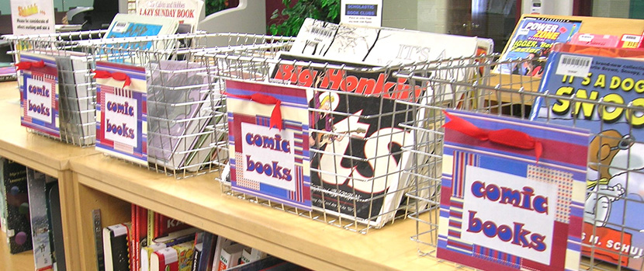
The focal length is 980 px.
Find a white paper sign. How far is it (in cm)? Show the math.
Position in the image: (509, 213)
Edges: (465, 185), (552, 240)
Size in pixels = sqrt((552 - 465)^2 + (240 - 185)^2) = 103 px
Physical size ≈ 10.7 cm
Distance from the camera = focal length * physical size / size in pixels = 980 * 10.7 / 103 = 101.8 cm
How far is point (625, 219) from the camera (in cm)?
105.3
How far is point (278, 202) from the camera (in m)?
1.281
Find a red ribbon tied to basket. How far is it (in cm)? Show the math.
Position in the image: (495, 135)
Edges: (445, 123), (542, 148)
Size in pixels = sqrt((542 - 445)^2 + (148 - 123)^2) = 100 px
Physical size ≈ 10.3 cm
Distance from the camera = focal length * physical size / size in pixels = 980 * 10.3 / 100 = 100.9 cm
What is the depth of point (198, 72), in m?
1.470
